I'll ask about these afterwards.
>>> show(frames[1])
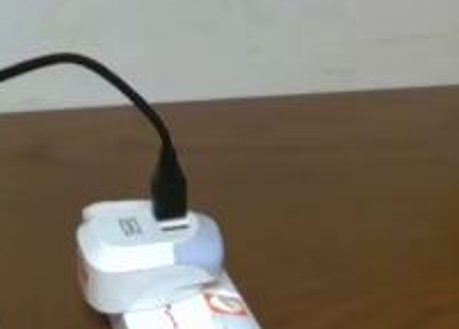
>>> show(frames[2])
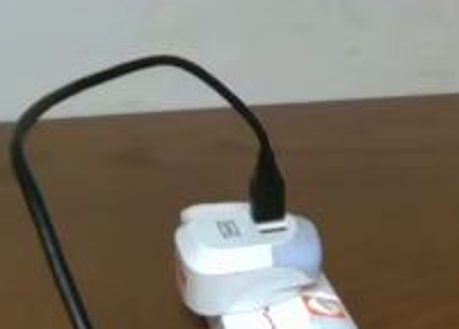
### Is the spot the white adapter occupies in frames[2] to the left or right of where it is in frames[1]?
right

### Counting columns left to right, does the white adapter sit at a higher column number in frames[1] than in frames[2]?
no

